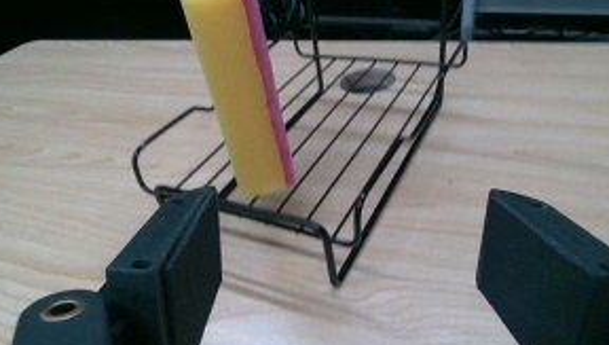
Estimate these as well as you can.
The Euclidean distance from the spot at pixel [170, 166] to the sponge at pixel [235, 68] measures 17 cm.
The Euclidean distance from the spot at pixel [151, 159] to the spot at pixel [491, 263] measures 32 cm.
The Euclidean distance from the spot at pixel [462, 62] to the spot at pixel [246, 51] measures 26 cm.
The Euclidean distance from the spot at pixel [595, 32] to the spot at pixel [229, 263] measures 188 cm.
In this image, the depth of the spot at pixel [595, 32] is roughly 168 cm.
